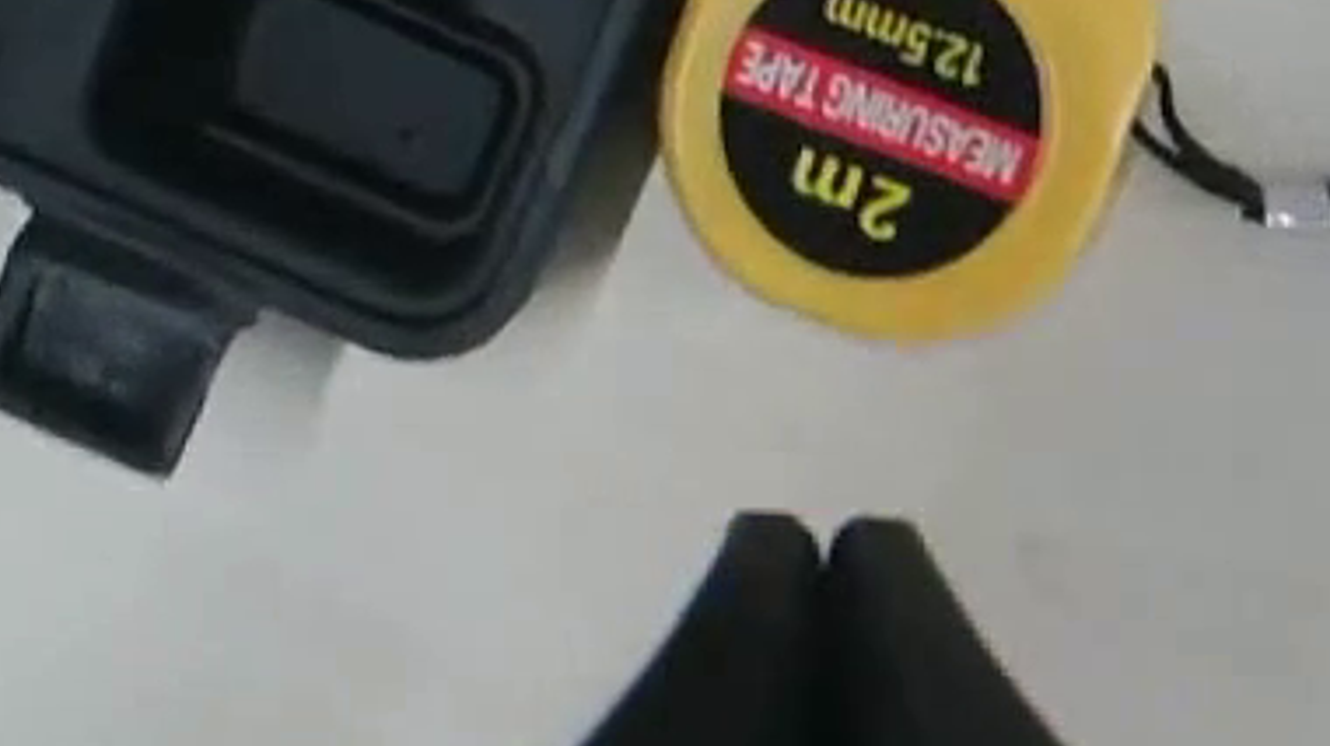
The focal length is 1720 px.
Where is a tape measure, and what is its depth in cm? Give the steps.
Position in the image: (911, 64)
Edge pixels: (685, 28), (1111, 186)
Apparent span = sqrt((1111 - 685)**2 + (186 - 28)**2) = 454 px
Physical span ~ 5.6 cm
Distance from the camera = focal length * physical span / apparent span = 1720 * 5.6 / 454 = 21.2 cm
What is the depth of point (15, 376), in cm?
21.3
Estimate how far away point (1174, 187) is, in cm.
23.2
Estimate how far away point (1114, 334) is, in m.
0.23
